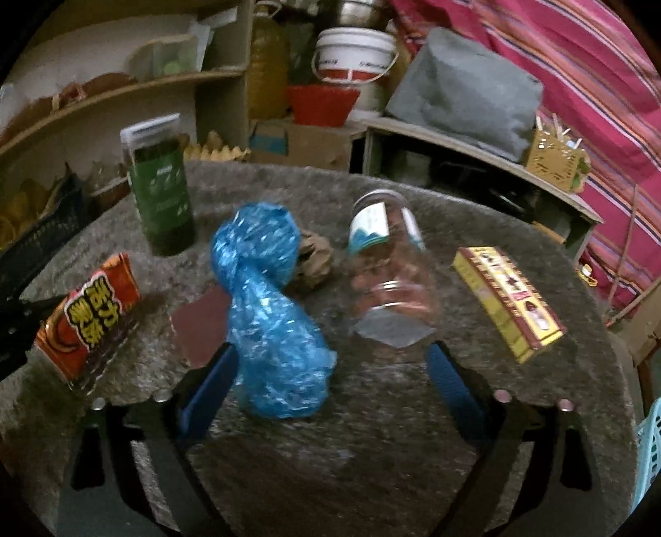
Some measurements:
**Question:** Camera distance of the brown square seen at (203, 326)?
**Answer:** Roughly 5.8 inches.

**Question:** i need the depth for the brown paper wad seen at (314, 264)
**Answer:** Roughly 6.7 inches.

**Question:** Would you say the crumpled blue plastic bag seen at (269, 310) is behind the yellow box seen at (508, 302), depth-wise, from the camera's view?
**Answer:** No.

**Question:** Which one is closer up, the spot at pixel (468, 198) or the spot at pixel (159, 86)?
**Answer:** The spot at pixel (159, 86).

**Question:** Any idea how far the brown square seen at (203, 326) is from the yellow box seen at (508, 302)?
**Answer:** Roughly 8.8 inches.

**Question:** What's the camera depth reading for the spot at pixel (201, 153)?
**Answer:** Roughly 26.1 inches.

